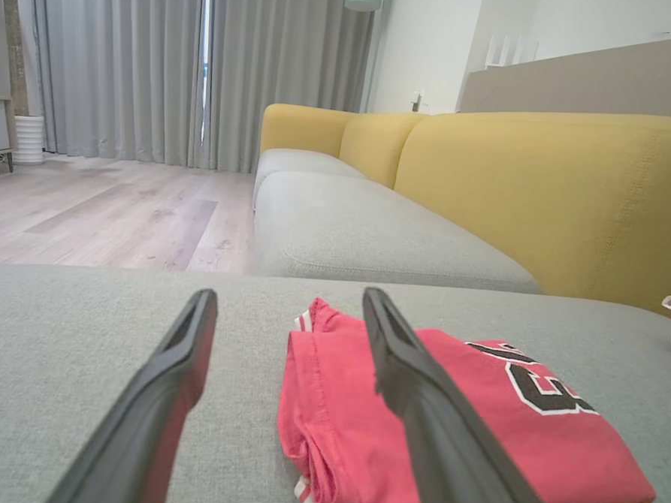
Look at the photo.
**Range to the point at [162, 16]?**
Roughly 120.4 in.

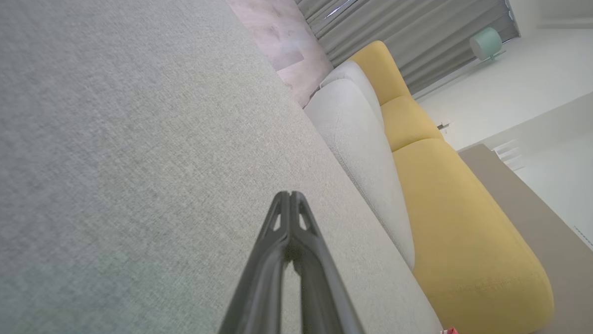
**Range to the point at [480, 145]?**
Roughly 67.2 in.

